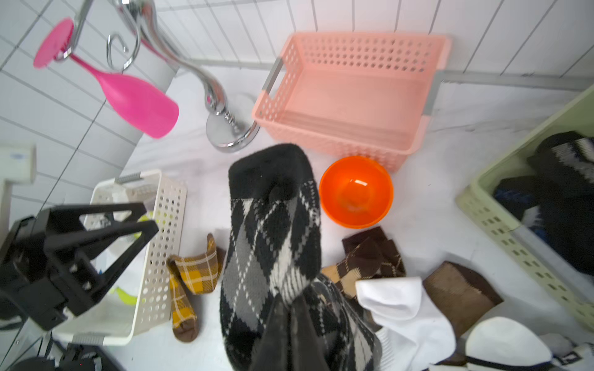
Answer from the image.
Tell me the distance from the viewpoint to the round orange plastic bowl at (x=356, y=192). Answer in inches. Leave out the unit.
14.3
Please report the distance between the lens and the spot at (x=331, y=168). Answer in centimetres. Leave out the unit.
34.8
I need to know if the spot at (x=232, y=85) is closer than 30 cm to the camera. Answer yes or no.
No
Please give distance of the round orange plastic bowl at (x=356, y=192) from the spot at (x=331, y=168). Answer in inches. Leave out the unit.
2.5
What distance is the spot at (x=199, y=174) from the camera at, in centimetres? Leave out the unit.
51.2
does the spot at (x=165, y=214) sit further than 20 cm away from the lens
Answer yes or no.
Yes
